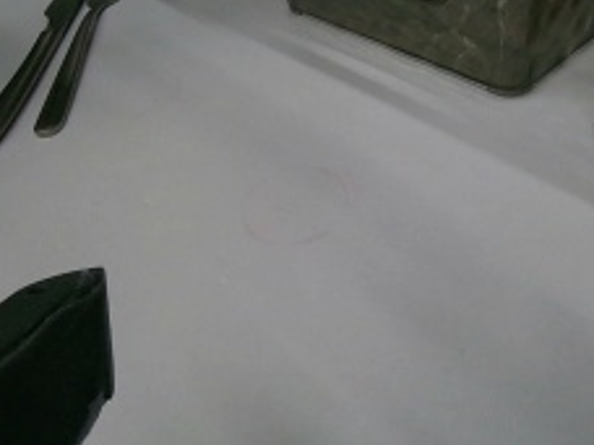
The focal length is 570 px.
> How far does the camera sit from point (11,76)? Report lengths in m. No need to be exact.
0.32 m
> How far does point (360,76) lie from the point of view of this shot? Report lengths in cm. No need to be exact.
26 cm
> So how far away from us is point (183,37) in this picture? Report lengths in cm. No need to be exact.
32 cm
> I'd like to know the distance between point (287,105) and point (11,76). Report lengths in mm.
172 mm
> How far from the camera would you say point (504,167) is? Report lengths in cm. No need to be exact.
20 cm
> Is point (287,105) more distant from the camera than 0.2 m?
Yes
